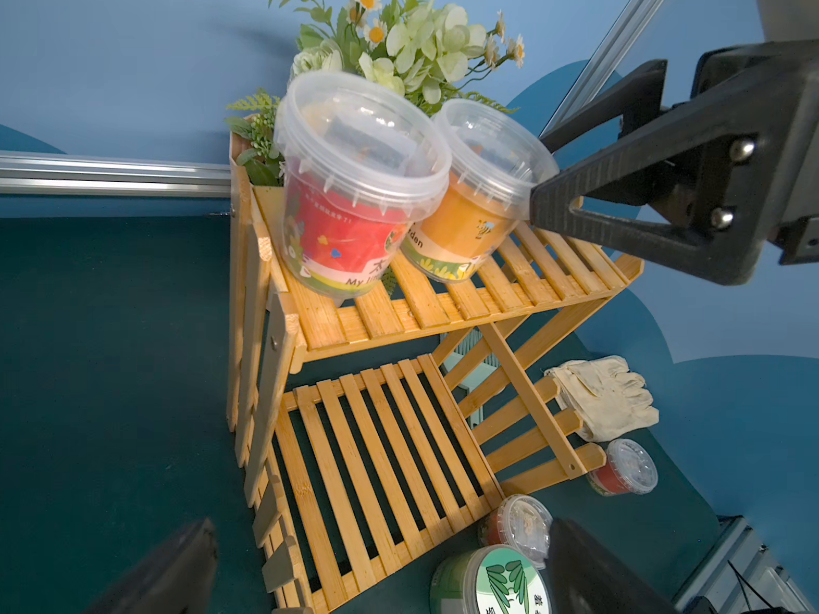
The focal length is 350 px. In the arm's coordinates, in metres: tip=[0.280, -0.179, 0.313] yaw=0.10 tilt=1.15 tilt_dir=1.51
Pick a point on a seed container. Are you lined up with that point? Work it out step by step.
Seed container: pixel (482, 173)
Going straight down, the gripper lands at: (291, 577)
Offset right in the image ≈ 0.033 m
Offset up in the image ≈ 0.123 m
Image right, in the arm's axes = (cos(yaw), sin(yaw)) = (cos(0.10), sin(0.10)) = (0.995, 0.100)
Image up, in the arm's axes = (-sin(yaw), cos(yaw)) = (-0.100, 0.995)
Move = offset right · image right + offset up · image up = 0.033 · (0.995, 0.100) + 0.123 · (-0.100, 0.995) = (0.021, 0.126) m
Target = tip + move = (0.280, -0.179) + (0.021, 0.126) = (0.301, -0.053) m
Distance to move = √(0.021² + 0.126²) = 0.128 m
Lined up (within 0.02 m)? 0.128 ≥ 0.02, so no
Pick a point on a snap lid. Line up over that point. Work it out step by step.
Snap lid: pixel (493, 135)
Going straight down, the gripper lands at: (291, 577)
Offset right in the image ≈ 0.046 m
Offset up in the image ≈ 0.159 m
Image right, in the arm's axes = (cos(yaw), sin(yaw)) = (cos(0.10), sin(0.10)) = (0.995, 0.100)
Image up, in the arm's axes = (-sin(yaw), cos(yaw)) = (-0.100, 0.995)
Move = offset right · image right + offset up · image up = 0.046 · (0.995, 0.100) + 0.159 · (-0.100, 0.995) = (0.030, 0.163) m
Target = tip + move = (0.280, -0.179) + (0.030, 0.163) = (0.310, -0.016) m
Distance to move = √(0.030² + 0.163²) = 0.166 m
Lined up before the move (within 0.02 m)? 0.166 ≥ 0.02, so no
